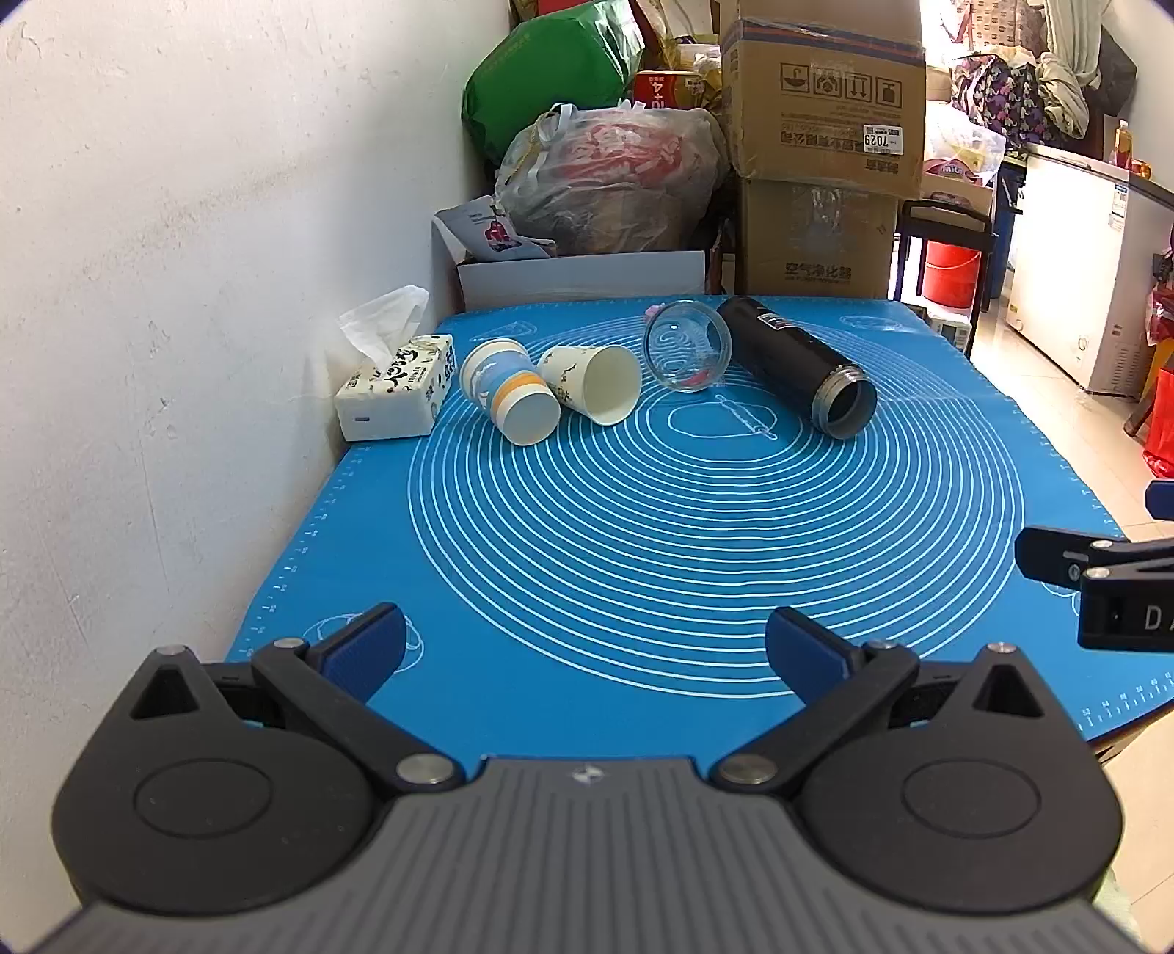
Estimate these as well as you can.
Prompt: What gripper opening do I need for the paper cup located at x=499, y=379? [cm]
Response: Approximately 5.5 cm.

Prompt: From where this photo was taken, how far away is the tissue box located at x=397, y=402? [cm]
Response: Estimated at 47.0 cm.

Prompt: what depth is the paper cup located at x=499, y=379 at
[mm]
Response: Roughly 450 mm from the viewpoint.

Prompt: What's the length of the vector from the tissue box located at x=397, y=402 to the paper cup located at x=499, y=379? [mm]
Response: I'd say 101 mm.

